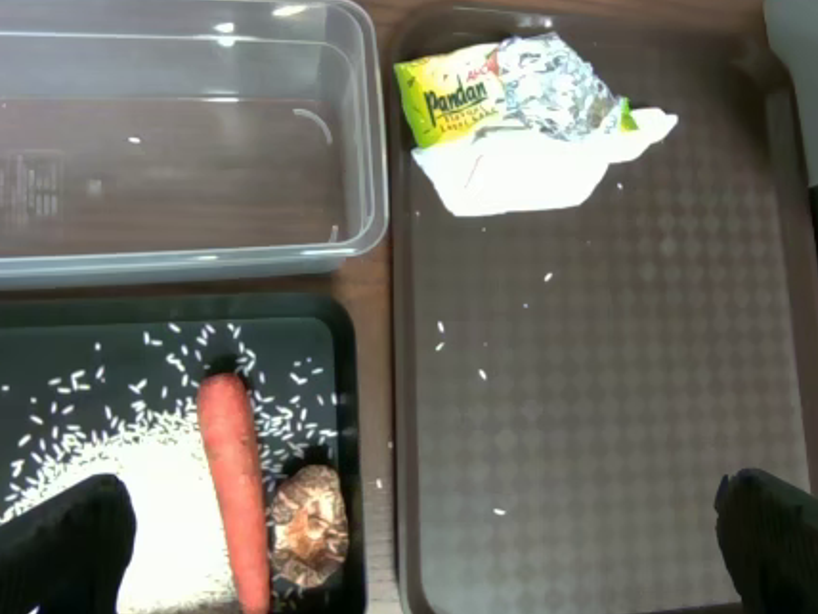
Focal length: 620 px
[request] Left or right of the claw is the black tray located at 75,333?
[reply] left
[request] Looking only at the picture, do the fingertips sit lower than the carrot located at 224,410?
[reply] yes
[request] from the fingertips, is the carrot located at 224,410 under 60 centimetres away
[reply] yes
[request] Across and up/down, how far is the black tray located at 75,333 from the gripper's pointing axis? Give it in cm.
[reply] left 19.7 centimetres and down 10.5 centimetres
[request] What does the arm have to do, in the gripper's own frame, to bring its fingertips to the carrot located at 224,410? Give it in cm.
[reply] left 10.7 centimetres, down 13.3 centimetres and forward 19.6 centimetres
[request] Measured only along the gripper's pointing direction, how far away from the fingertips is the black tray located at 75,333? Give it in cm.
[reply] 22.8 centimetres
